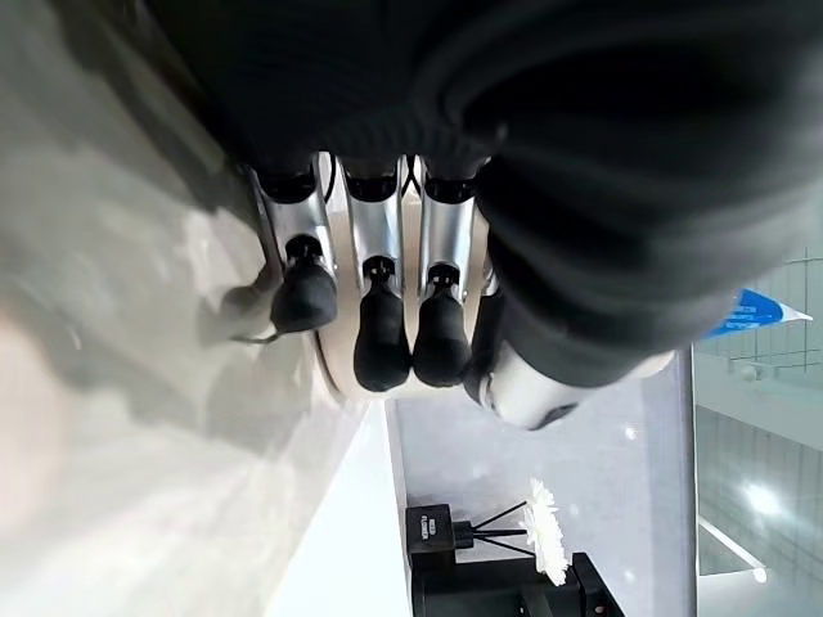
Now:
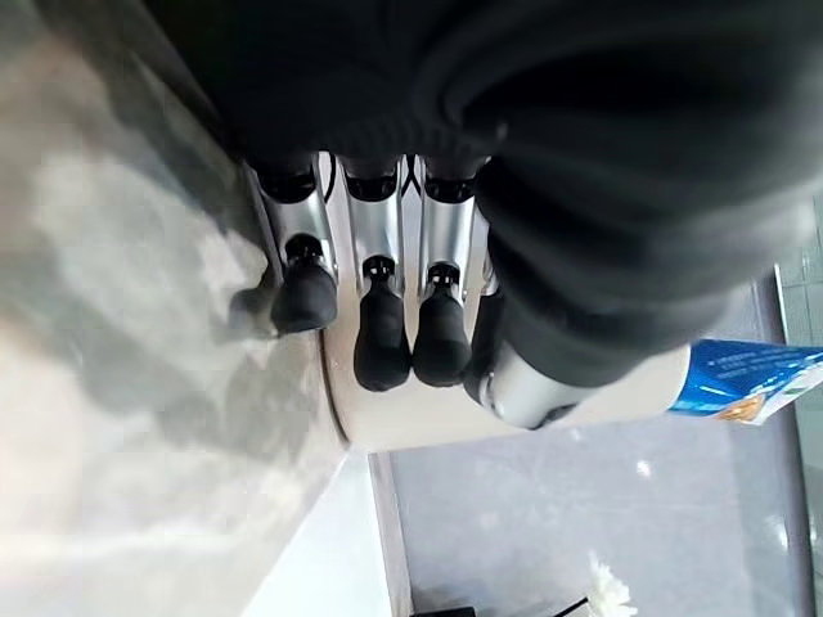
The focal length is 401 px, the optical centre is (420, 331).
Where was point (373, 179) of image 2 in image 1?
on the gripper
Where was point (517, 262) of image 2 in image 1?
on the gripper
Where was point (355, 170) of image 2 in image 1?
on the gripper
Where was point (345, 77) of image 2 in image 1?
on the gripper
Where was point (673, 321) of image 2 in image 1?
on the gripper
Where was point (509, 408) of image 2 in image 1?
on the gripper
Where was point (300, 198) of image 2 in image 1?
on the gripper
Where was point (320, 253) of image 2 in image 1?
on the gripper
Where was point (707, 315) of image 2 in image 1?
on the gripper
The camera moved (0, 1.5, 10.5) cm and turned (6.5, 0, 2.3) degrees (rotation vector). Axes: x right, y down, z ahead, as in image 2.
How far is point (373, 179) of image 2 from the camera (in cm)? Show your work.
Match in image 1: it moves with the camera, so can't triangulate
Depth by eye ~ 11.7 cm
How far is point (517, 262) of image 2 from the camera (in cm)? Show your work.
Match in image 1: it moves with the camera, so can't triangulate
Depth by eye ~ 7.1 cm
